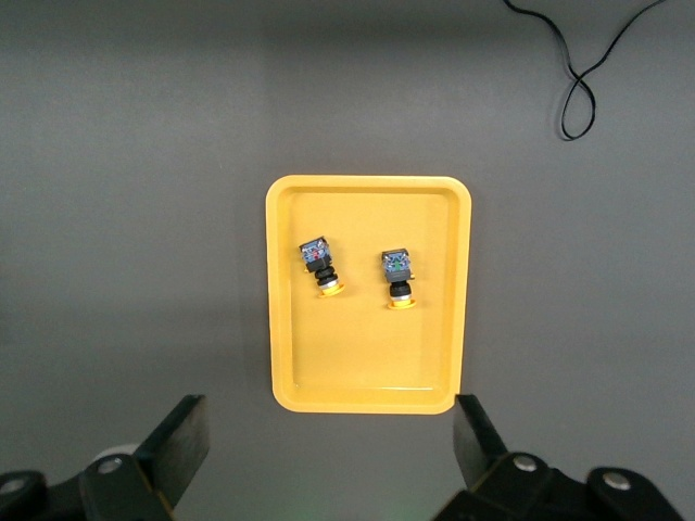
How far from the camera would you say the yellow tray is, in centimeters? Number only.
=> 61.2
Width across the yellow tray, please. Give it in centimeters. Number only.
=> 26.5
